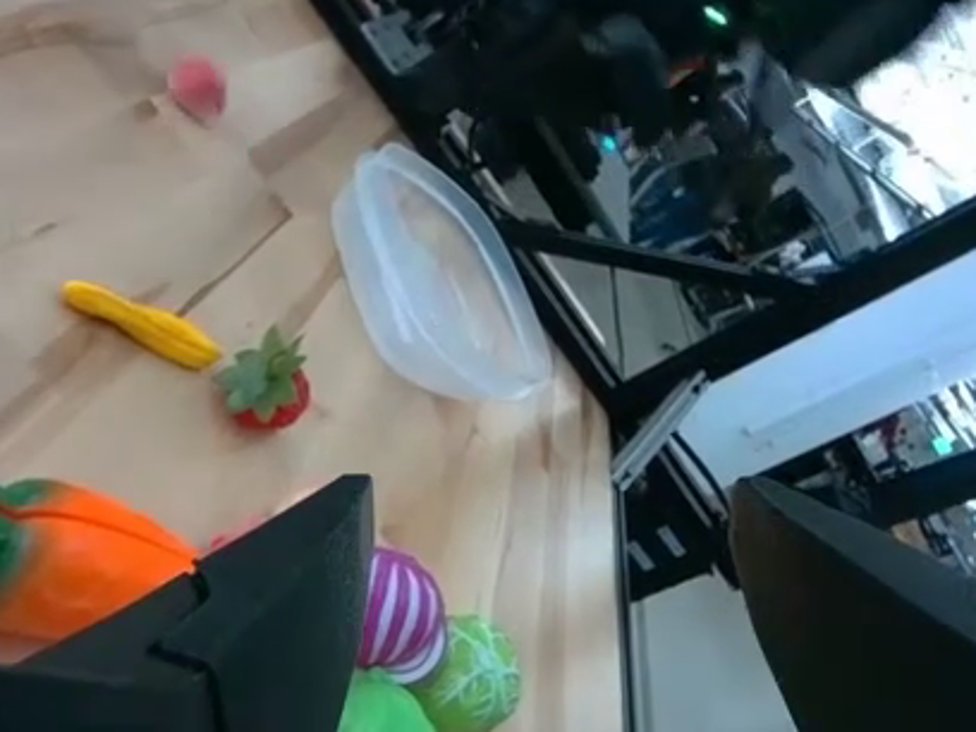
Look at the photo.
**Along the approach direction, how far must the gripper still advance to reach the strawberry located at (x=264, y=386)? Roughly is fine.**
20 cm

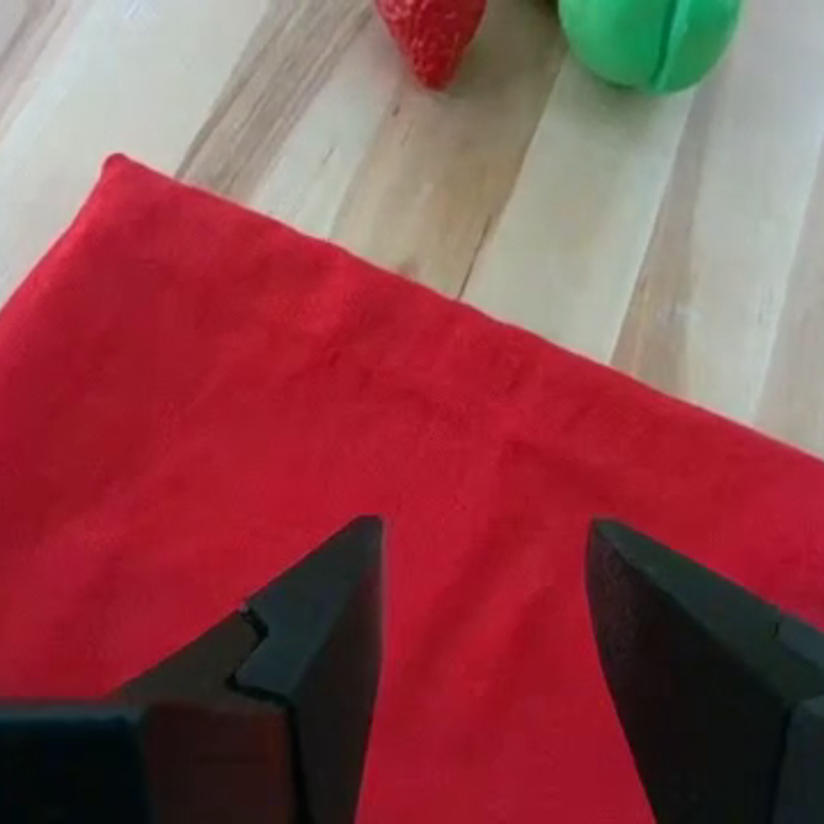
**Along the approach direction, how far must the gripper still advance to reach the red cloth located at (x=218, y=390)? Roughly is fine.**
8 cm

